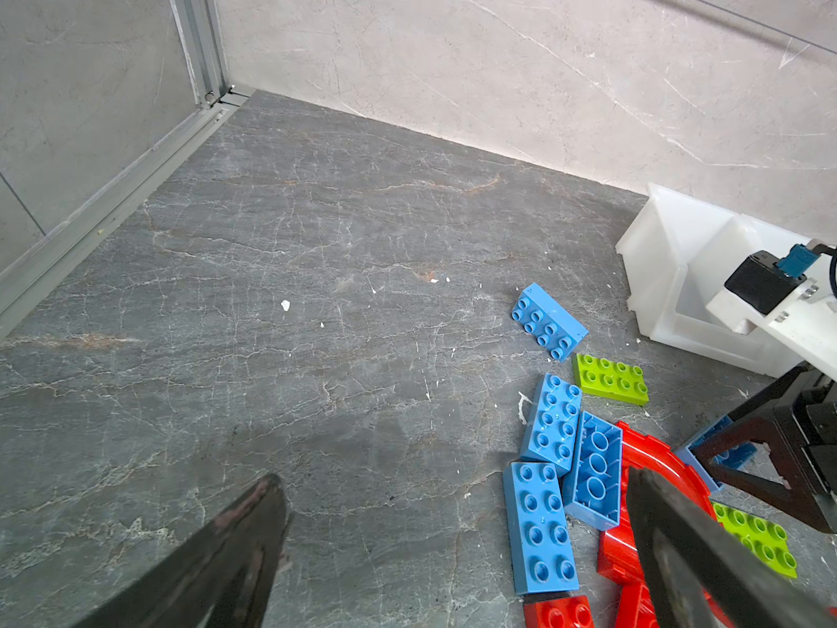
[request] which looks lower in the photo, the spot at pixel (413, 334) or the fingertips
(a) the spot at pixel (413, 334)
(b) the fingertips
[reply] b
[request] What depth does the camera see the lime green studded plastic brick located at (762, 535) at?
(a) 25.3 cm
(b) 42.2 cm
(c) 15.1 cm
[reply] a
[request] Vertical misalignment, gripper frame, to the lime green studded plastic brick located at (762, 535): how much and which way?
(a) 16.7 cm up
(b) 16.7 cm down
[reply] b
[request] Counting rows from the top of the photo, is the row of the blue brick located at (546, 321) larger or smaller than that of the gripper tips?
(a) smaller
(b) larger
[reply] a
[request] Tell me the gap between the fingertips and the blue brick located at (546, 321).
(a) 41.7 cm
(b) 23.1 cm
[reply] b
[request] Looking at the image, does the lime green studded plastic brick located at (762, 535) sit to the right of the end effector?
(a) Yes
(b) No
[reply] a
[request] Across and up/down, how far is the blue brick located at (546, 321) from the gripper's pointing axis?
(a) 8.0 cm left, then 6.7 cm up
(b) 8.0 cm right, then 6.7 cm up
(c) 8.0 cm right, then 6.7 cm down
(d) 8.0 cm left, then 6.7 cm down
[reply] c
